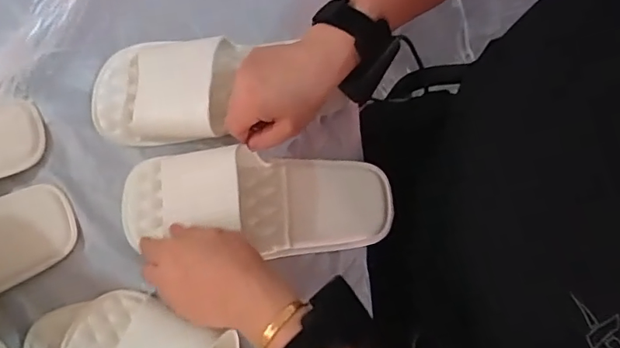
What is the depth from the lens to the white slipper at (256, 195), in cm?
49.5
